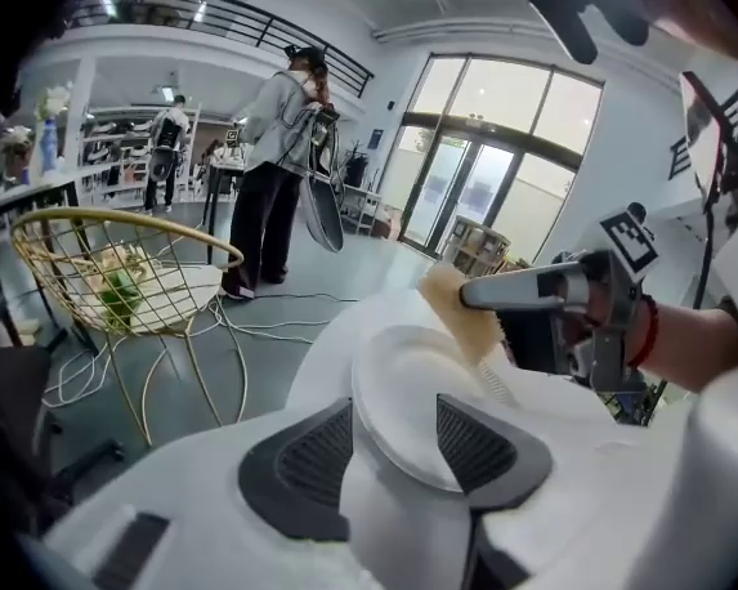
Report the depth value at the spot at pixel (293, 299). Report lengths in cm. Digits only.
136.6

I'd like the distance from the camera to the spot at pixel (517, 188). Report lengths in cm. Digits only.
260.4

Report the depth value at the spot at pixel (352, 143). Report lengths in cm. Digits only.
384.8

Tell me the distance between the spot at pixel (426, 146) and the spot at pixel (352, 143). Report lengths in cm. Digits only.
167.7

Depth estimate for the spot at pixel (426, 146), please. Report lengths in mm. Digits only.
3307

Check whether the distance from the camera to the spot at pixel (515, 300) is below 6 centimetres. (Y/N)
N.

